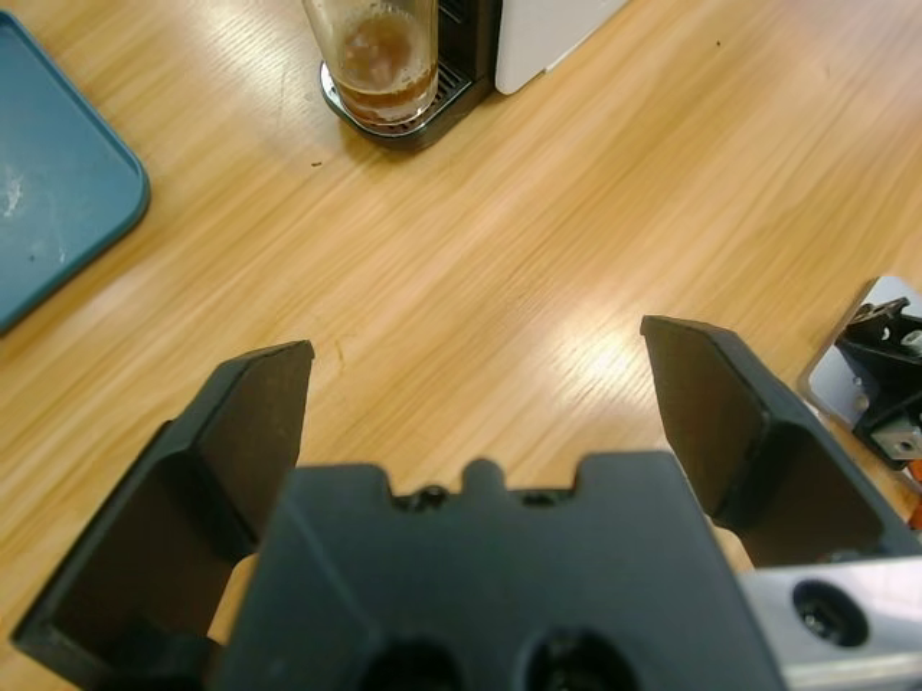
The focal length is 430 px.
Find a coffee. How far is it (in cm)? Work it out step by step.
Pixel: (389, 68)
Edge pixels: (340, 64), (435, 64)
Span in pixels = 435 - 340 = 95 px
Actual span ≈ 5.3 cm
Depth = focal length × actual span / span in pixels = 430 × 5.3 / 95 = 24.0 cm
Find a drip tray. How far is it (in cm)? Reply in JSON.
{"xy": [453, 85], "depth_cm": 27.3}
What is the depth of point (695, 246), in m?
0.29
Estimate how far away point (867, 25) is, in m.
0.34
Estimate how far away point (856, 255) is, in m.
0.30
